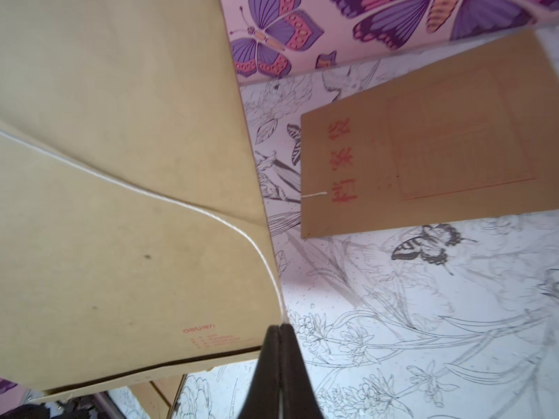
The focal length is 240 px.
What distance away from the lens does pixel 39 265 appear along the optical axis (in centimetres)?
13.0

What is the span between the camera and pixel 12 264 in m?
0.129

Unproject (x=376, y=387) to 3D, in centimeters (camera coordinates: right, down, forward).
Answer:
(11.3, 19.3, 27.7)

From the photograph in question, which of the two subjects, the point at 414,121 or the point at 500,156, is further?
the point at 414,121

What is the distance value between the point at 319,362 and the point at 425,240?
0.203 meters

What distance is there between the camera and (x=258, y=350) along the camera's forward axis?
0.596 feet

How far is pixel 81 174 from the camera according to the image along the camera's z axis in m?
0.101

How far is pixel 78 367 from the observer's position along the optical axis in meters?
0.196

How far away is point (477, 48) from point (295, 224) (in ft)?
1.200

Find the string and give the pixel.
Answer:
(167, 199)

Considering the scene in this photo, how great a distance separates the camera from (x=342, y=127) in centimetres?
41.3

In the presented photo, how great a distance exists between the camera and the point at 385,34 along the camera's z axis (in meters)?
0.413

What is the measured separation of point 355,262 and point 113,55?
0.324 meters

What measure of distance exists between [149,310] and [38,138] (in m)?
0.107

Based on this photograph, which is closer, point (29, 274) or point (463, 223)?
point (29, 274)

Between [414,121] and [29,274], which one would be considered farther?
[414,121]

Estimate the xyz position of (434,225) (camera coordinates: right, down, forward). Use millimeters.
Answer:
(198, 19, 301)

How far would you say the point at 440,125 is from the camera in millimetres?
335
